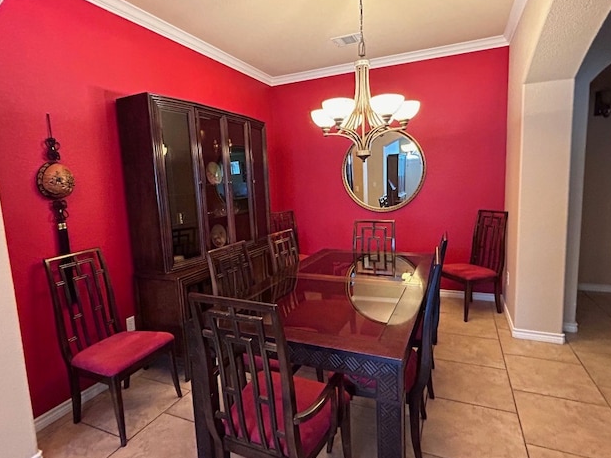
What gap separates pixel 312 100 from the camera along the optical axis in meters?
4.34

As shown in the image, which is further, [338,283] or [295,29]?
[295,29]

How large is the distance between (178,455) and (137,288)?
1.25 m

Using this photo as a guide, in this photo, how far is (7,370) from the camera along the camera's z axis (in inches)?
64.5

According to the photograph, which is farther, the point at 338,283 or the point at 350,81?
the point at 350,81

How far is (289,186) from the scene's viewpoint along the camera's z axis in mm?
4609

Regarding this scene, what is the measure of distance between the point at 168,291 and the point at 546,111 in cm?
308

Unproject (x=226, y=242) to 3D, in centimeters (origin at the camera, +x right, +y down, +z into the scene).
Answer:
(-68, 12, 310)

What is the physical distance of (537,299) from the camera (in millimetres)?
2918

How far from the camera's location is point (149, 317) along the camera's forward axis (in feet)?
8.77

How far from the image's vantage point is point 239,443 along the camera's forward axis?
4.62 feet

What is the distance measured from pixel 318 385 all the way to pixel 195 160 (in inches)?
74.2

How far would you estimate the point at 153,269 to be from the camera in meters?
2.59

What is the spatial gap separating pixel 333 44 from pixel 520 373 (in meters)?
3.13

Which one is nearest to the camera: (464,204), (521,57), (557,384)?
(557,384)

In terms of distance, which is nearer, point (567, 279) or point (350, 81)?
point (567, 279)

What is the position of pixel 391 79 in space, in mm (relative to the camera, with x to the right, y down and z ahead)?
(946, -1649, 3955)

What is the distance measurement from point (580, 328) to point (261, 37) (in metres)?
3.78

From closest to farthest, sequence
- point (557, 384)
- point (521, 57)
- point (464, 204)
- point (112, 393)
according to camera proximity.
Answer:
point (112, 393), point (557, 384), point (521, 57), point (464, 204)

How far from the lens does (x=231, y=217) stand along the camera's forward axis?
3147 mm

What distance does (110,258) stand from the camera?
2.55 metres

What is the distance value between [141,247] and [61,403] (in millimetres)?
1072

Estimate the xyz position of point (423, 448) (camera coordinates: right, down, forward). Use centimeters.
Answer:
(61, 113, 187)
